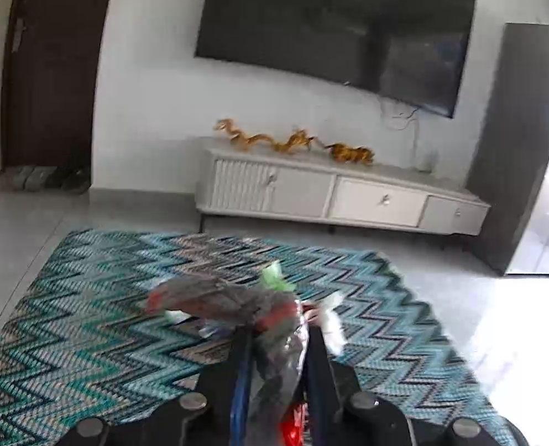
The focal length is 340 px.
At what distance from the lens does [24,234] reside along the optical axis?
1.28 meters

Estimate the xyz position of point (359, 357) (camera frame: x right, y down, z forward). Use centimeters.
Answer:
(10.2, 16.1, 37.9)

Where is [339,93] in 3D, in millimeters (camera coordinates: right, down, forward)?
(349, -709, 1741)

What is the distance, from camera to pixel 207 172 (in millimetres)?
1517

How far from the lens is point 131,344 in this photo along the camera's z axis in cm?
33.2

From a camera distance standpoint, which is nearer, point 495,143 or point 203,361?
point 203,361

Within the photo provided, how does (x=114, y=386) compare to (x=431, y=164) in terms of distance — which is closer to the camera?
(x=114, y=386)

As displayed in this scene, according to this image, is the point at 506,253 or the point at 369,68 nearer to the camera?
the point at 369,68

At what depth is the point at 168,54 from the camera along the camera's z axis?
4.819 ft

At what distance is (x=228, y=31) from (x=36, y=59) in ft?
4.82

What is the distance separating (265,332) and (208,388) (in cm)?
3.7

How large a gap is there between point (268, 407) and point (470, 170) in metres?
2.56

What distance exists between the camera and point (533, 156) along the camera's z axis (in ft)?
5.33

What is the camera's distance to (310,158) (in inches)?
66.18

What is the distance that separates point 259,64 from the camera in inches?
60.65

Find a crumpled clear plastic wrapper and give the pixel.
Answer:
[267, 372]

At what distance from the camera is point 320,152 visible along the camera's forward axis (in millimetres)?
1798

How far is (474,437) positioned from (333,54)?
1.81m
